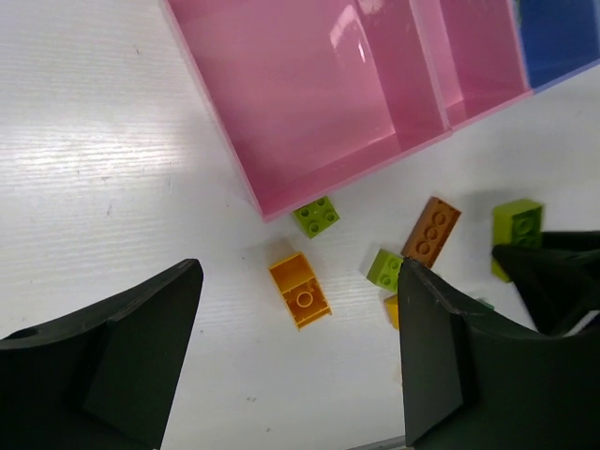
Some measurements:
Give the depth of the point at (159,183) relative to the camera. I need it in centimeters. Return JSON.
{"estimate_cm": 28.6}
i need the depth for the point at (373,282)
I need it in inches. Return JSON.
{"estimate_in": 13.3}
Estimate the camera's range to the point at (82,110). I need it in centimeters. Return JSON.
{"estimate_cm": 26.3}
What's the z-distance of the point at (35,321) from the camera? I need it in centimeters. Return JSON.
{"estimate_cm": 28.2}
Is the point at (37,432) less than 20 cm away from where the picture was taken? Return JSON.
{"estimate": true}
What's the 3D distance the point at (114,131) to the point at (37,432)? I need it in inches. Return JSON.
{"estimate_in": 9.6}
